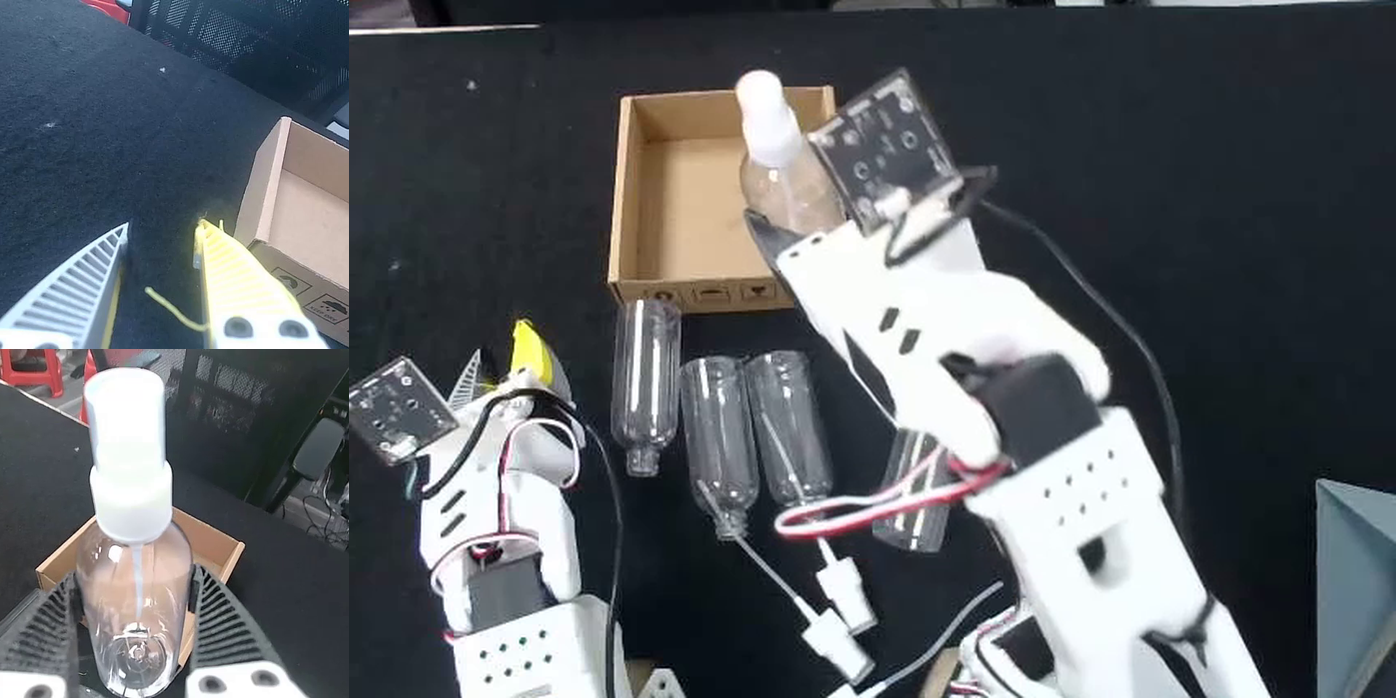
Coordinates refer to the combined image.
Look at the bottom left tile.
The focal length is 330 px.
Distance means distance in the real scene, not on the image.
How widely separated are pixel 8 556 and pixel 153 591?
292 mm

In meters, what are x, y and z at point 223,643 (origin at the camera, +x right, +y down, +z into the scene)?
(0.014, 0.033, 0.094)

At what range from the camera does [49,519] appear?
0.384 m

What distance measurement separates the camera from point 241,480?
0.670m

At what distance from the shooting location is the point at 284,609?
1.192ft

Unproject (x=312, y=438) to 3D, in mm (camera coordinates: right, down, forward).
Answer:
(305, -189, 754)

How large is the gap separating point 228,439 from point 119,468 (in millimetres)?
566

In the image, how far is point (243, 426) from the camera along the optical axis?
23.17 inches

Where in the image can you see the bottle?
[132,597]

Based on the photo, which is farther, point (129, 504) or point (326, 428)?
point (326, 428)

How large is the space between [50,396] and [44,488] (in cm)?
129.4

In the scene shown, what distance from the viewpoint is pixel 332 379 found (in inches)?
18.47

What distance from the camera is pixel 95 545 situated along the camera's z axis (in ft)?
0.351

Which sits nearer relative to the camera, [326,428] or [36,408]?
[36,408]

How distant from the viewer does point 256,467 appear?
63.4 cm

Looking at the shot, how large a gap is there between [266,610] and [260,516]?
0.433ft

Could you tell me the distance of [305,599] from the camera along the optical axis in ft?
1.233

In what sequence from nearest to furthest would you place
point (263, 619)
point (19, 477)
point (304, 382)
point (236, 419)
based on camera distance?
1. point (263, 619)
2. point (19, 477)
3. point (304, 382)
4. point (236, 419)

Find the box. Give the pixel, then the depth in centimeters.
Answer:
[221,544], 36.3 centimeters
